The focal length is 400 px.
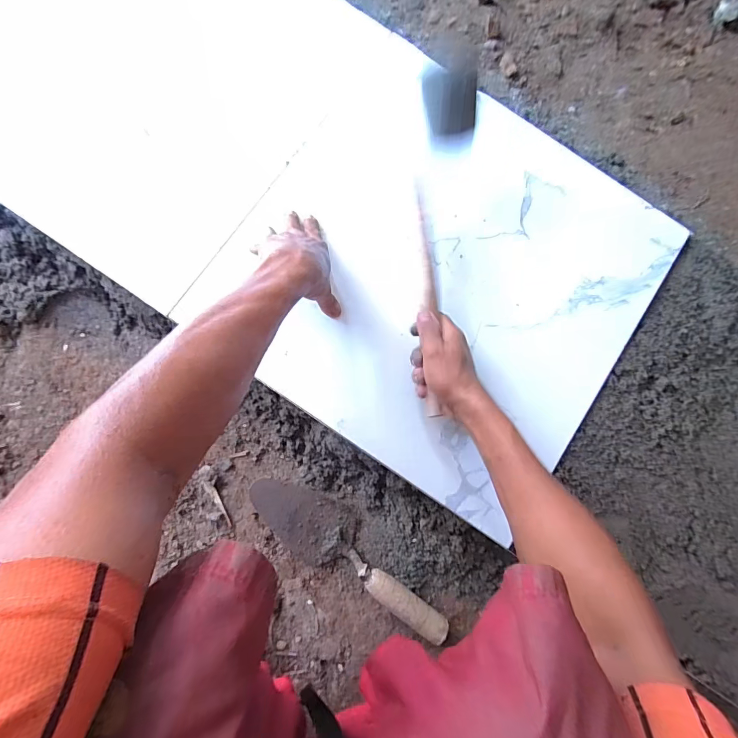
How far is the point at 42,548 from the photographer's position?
0.478 ft

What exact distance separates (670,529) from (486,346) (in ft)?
1.074

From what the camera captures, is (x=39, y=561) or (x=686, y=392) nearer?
(x=39, y=561)

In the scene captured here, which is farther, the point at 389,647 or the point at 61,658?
the point at 389,647

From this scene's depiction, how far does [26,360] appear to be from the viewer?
0.521m

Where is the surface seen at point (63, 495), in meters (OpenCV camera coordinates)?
(-0.130, 0.054, 0.169)

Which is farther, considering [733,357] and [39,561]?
[733,357]

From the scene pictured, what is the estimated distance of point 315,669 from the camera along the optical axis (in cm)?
51.3

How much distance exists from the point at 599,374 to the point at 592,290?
0.376ft

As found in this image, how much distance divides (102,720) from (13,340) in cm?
55.2

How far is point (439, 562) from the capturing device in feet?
1.725

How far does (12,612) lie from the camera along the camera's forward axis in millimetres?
128

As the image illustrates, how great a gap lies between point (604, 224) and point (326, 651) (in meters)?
0.671

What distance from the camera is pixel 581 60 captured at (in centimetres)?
66.7

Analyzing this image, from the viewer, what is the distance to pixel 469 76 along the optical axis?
41.2 cm

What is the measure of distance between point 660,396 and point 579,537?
312 millimetres

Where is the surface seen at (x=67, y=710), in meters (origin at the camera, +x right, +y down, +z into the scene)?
(-0.095, 0.107, 0.125)

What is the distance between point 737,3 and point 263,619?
1127 millimetres

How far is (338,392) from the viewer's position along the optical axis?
1.597ft

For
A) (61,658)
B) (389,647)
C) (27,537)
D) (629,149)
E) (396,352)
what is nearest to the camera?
(61,658)

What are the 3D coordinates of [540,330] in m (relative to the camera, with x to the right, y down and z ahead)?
(0.224, -0.050, 0.518)

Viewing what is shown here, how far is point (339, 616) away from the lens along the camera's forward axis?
51.7cm

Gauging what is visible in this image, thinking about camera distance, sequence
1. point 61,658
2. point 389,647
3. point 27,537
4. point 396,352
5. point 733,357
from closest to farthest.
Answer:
point 61,658 → point 27,537 → point 389,647 → point 396,352 → point 733,357
